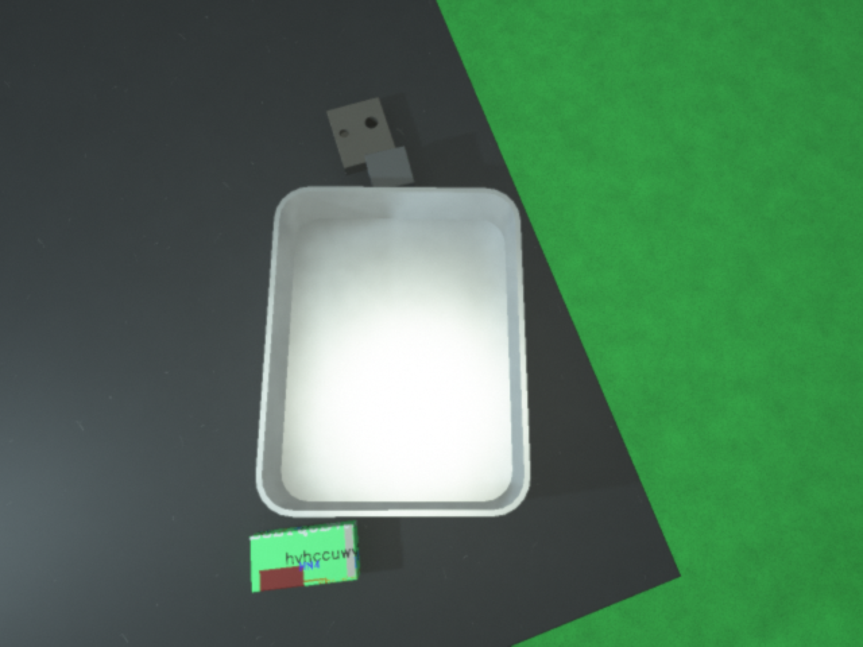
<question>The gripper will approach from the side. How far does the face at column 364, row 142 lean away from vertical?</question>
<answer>about 90 deg</answer>
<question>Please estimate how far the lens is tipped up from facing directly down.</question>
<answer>about 12 deg</answer>
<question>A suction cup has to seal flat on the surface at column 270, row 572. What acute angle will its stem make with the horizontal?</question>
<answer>about 90 deg</answer>
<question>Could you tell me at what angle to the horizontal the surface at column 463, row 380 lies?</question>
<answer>about 0 deg</answer>
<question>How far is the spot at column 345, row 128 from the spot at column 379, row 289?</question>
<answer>about 16.2 centimetres</answer>
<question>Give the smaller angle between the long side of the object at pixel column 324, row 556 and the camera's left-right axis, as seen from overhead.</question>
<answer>about 6 deg</answer>
